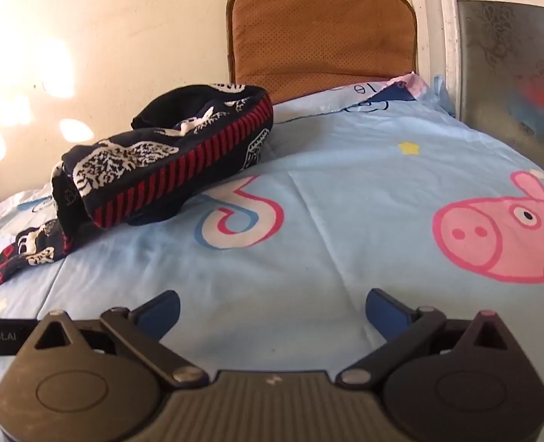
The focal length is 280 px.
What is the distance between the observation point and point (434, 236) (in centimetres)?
16.4

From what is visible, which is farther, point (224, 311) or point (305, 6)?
point (305, 6)

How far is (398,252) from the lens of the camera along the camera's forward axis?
0.158 m

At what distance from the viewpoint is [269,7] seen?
388mm

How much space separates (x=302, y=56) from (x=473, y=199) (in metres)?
0.397

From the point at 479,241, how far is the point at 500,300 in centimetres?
4.7

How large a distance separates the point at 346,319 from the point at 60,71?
855 millimetres

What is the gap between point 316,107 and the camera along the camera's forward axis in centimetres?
45.1

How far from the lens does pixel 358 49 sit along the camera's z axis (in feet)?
1.487

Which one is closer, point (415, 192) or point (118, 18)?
point (415, 192)

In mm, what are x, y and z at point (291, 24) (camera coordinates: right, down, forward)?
(32, -345, 412)

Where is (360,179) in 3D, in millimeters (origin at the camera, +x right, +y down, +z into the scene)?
(71, -34, 219)

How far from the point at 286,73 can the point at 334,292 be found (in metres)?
0.445

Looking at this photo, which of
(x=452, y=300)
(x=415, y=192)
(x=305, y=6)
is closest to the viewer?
(x=452, y=300)

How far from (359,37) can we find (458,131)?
0.986ft

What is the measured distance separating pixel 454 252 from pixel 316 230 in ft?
0.302

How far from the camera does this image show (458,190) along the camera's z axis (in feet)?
0.645

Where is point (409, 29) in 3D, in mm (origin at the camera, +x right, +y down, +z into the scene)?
(283, -401, 441)

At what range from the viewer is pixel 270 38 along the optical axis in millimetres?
425

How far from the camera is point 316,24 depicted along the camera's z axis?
0.417m

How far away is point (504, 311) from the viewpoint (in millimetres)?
117

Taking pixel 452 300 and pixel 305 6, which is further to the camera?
pixel 305 6

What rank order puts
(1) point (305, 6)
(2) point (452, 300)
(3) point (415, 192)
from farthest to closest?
(1) point (305, 6) → (3) point (415, 192) → (2) point (452, 300)
